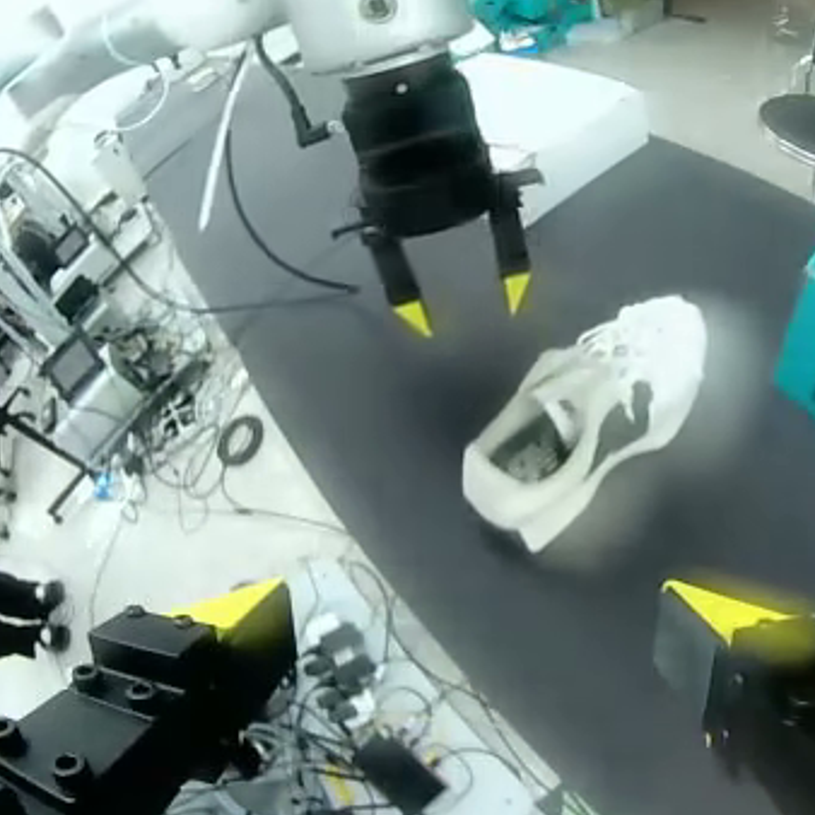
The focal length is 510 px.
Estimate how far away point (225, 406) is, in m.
1.722
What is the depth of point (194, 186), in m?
1.098
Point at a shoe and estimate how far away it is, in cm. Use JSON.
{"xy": [604, 401], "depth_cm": 40.8}
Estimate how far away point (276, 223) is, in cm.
84.1
